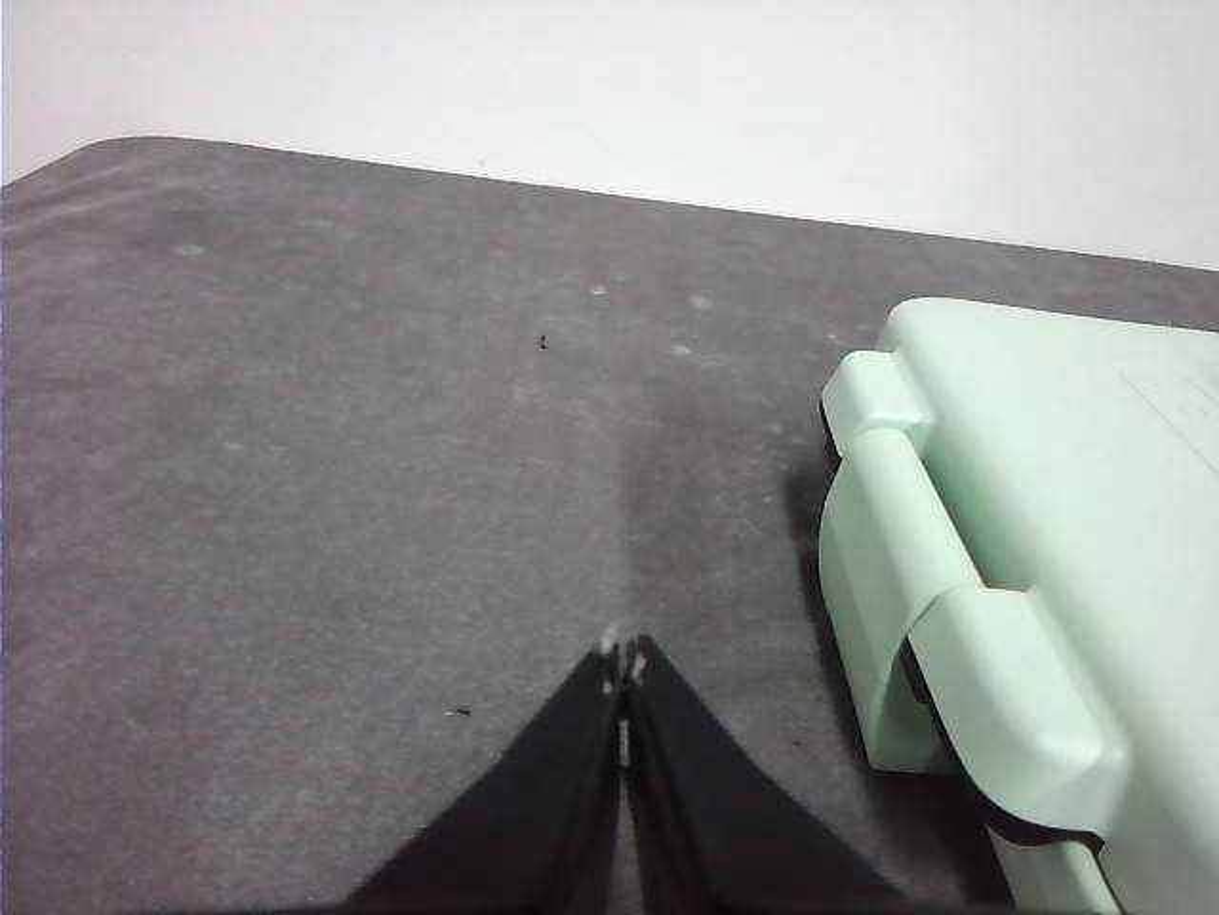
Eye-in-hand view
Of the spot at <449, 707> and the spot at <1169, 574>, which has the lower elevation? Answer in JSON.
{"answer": "spot at <449, 707>"}
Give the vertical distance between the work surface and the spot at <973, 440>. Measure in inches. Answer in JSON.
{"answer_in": 3.3}
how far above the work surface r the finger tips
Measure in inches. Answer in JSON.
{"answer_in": 4.5}
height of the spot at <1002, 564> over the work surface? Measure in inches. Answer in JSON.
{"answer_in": 2.9}
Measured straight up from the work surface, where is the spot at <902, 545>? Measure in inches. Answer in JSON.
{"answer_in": 2.7}
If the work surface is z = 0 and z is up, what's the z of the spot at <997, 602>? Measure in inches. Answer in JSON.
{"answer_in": 3.0}
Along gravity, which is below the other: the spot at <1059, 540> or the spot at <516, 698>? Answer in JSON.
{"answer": "spot at <516, 698>"}
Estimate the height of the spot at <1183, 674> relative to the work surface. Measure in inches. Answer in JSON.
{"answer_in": 3.4}
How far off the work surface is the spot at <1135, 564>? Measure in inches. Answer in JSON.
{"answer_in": 3.4}
